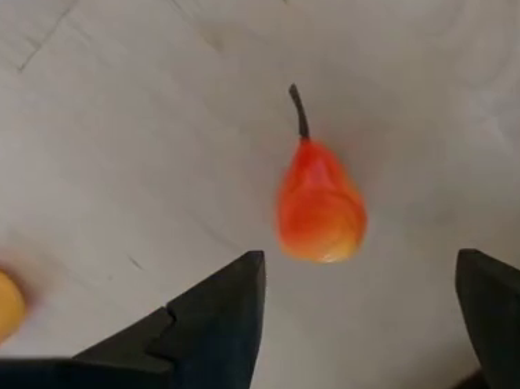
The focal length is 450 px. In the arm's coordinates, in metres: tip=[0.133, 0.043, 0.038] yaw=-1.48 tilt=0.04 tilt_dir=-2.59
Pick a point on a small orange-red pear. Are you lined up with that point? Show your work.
Small orange-red pear: pixel (320, 203)
Where the gripper would land: (351, 223)
Gap right in the image ≈ -0.009 m
Gap up in the image ≈ 0.006 m
Image right, in the arm's axes = (cos(yaw), sin(yaw)) = (cos(-1.48), sin(-1.48)) = (0.091, -0.996)
Image up, in the arm's axes = (-sin(yaw), cos(yaw)) = (0.996, 0.091)
Move = gap right × image right + gap up × image up = -0.009 × (0.091, -0.996) + 0.006 × (0.996, 0.091) = (0.005, 0.010) m
New position = tip + move = (0.133, 0.043) + (0.005, 0.010) = (0.138, 0.053) m
Distance to move = √(0.005² + 0.010²) = 0.011 m
Lined up (within 0.02 m)? 0.011 < 0.02, so yes
